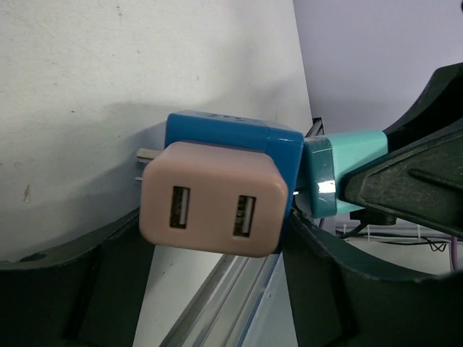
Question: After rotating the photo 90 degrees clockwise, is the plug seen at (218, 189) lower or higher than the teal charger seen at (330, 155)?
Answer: higher

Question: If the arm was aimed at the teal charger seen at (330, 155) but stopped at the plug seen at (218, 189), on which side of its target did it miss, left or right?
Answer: left

